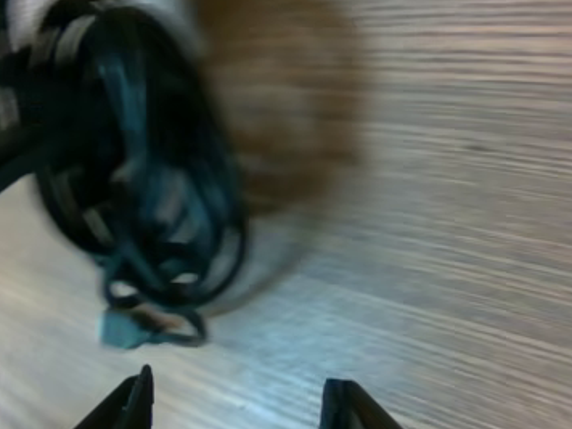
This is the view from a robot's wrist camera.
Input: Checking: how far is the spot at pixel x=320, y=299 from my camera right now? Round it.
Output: 0.21 m
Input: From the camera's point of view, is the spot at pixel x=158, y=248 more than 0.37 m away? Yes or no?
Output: No
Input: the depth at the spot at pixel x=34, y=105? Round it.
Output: 0.18 m
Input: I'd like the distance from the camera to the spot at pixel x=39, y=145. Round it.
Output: 0.18 m
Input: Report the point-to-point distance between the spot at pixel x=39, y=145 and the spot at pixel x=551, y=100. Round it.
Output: 0.17 m
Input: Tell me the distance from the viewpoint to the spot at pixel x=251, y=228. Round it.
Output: 0.22 m
